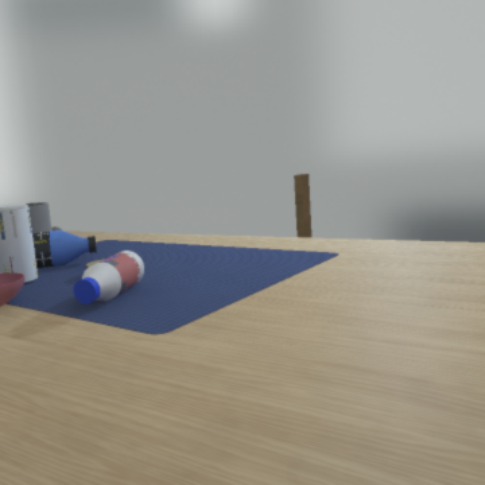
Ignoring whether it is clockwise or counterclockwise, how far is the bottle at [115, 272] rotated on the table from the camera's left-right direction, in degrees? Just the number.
78
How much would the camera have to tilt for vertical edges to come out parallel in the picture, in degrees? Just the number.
10
